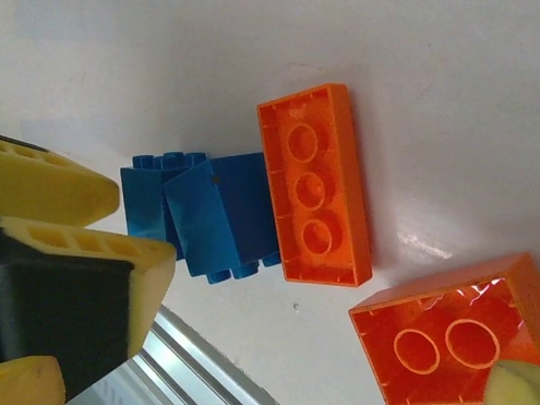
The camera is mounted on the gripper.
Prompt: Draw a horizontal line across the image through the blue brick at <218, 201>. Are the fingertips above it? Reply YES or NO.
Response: NO.

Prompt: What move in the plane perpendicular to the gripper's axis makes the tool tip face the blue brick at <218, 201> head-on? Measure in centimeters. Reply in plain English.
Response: 1.9 centimeters to the left and 1.4 centimeters up to line up with the blue brick at <218, 201>.

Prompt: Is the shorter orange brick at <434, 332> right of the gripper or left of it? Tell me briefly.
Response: Right!

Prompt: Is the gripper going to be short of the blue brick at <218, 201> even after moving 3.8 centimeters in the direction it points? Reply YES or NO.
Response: YES

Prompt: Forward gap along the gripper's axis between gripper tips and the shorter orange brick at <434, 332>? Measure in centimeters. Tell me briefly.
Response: About 2.0 centimeters, forward only.

